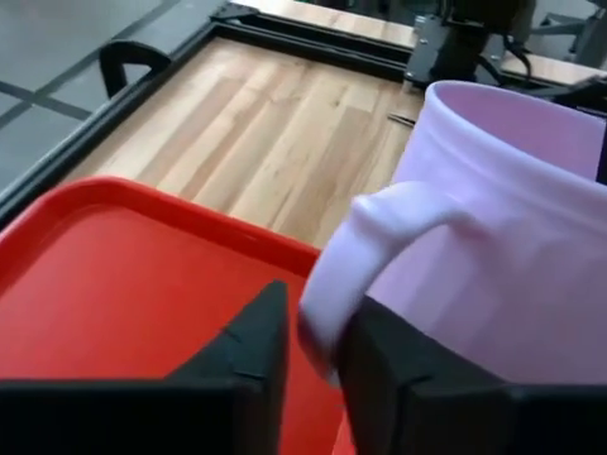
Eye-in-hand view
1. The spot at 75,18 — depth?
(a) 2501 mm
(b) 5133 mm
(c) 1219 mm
a
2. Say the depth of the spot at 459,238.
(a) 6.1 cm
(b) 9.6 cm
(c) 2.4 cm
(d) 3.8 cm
b
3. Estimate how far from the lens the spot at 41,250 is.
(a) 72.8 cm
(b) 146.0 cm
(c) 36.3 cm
c
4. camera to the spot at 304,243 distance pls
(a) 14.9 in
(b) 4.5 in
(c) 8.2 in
a
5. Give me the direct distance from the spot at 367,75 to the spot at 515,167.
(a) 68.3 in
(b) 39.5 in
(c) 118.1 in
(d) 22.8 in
d
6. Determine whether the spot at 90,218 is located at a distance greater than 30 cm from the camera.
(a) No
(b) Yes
b
